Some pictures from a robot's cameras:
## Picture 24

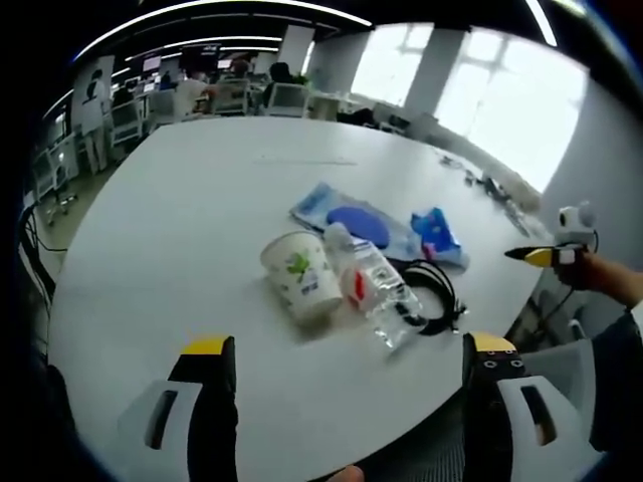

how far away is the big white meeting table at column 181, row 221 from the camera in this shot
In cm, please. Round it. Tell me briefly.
About 27 cm from the camera.
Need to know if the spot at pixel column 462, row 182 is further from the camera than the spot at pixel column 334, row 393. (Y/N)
Y
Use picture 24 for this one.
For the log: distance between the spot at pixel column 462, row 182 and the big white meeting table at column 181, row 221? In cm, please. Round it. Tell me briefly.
My estimate is 107 cm.
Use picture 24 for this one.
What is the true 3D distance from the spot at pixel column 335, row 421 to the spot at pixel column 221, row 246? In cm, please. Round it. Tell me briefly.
About 25 cm, straight-line.
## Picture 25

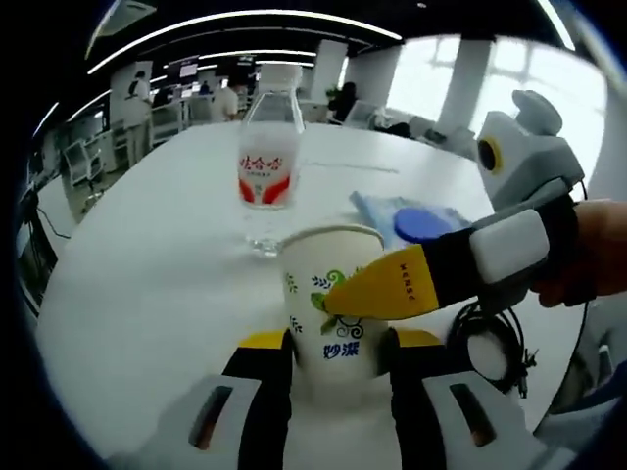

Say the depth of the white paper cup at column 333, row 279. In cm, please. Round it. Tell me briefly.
Roughly 10 cm.
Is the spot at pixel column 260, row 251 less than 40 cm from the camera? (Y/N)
Y
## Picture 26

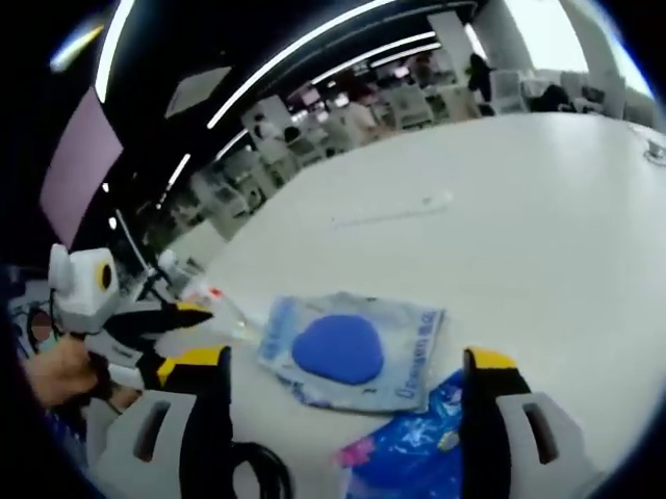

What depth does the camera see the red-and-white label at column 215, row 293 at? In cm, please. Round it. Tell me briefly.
Close to 29 cm.
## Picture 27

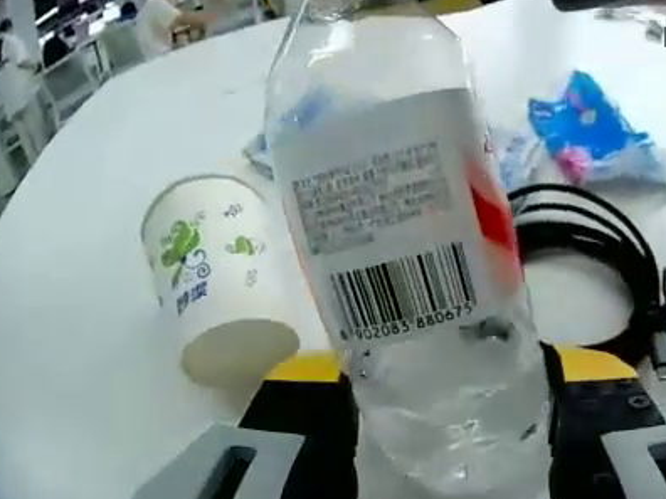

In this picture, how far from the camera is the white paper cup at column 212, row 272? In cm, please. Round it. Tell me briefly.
It's roughly 13 cm from the lens.
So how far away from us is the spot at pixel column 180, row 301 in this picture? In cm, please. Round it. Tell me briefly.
About 13 cm.
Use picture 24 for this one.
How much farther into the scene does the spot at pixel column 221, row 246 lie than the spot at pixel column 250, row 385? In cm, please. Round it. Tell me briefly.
Roughly 11 cm farther from the camera.
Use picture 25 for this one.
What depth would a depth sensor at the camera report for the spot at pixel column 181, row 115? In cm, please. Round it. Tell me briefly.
169 cm.
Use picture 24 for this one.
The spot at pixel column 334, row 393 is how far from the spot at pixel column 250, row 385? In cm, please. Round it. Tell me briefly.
About 8 cm apart.
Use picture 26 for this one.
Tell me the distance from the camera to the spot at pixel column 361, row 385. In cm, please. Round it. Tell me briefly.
Approximately 18 cm.
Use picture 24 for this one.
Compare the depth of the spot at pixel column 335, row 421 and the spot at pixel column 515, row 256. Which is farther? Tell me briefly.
The spot at pixel column 515, row 256, I'd say.
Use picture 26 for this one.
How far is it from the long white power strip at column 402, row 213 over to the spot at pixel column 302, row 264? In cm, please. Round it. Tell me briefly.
Roughly 20 cm in a straight line.
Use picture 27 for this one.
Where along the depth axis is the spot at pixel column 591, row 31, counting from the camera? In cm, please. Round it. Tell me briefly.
Close to 51 cm.
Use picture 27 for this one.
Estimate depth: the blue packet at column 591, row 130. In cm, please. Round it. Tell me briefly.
That's 22 cm.
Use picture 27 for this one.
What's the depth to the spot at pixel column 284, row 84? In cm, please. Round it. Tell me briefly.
8 cm from the camera.
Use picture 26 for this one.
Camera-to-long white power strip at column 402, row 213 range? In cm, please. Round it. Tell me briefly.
It's about 37 cm away.
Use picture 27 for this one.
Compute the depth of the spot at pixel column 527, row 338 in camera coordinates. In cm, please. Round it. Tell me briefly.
8 cm.
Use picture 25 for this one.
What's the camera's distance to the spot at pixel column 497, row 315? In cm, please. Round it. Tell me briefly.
It's 18 cm away.
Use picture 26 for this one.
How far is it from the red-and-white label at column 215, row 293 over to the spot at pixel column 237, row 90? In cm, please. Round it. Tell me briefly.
Estimated: 484 cm.
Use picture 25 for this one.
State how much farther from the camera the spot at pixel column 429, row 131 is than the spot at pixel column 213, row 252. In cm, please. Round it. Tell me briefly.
The gap is 203 cm.
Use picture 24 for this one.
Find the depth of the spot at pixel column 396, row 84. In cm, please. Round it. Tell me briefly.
Estimated at 267 cm.
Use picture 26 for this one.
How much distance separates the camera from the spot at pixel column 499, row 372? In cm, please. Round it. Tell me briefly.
7 cm from the camera.
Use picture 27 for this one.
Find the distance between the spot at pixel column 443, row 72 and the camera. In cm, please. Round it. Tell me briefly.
Its depth is about 7 cm.
